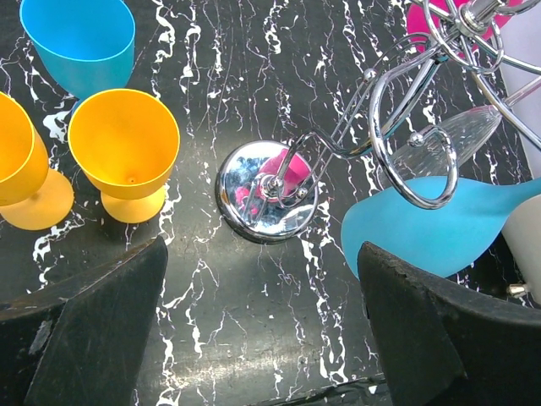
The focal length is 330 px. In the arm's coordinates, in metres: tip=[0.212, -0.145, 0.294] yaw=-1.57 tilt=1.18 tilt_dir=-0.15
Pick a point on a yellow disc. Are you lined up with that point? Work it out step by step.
Yellow disc: pixel (132, 211)
Going straight down, the gripper lands at: (186, 280)
Offset right in the image ≈ -0.071 m
Offset up in the image ≈ 0.079 m
Image right, in the arm's axes = (cos(yaw), sin(yaw)) = (cos(-1.57), sin(-1.57)) = (0.001, -1.000)
Image up, in the arm's axes = (-sin(yaw), cos(yaw)) = (1.000, 0.001)
Move = offset right * image right + offset up * image up = -0.071 * (0.001, -1.000) + 0.079 * (1.000, 0.001) = (0.079, 0.071) m
New position = tip + move = (0.212, -0.145) + (0.079, 0.071) = (0.291, -0.074) m
Distance to move = sqrt(0.079^2 + 0.071^2) = 0.106 m
Lined up (within 0.02 m)? 0.106 >= 0.02, so no
